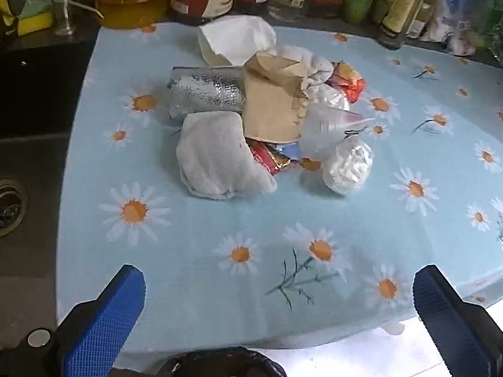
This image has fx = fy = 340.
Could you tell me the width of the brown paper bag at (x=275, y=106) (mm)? approximately 58 millimeters
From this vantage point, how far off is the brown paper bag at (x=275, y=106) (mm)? approximately 308 millimeters
